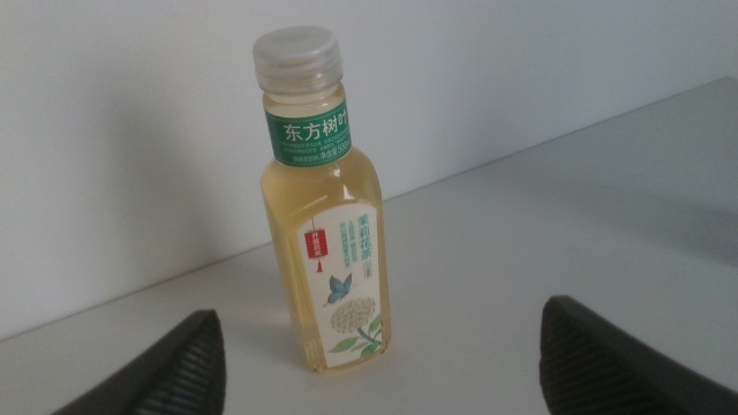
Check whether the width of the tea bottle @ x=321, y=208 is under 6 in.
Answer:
yes
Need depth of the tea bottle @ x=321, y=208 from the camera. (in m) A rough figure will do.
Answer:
Maybe 0.25 m.
